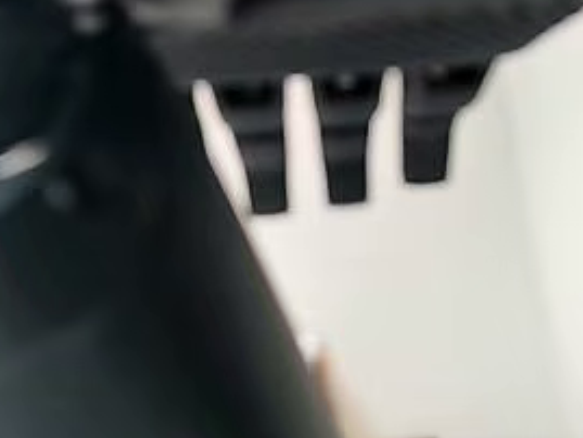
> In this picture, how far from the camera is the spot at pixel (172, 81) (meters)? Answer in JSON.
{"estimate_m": 0.064}
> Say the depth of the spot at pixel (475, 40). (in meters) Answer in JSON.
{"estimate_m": 0.076}
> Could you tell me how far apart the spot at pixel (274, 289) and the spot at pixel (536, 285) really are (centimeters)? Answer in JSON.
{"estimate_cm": 123.7}
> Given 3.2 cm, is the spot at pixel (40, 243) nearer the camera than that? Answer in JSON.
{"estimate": false}
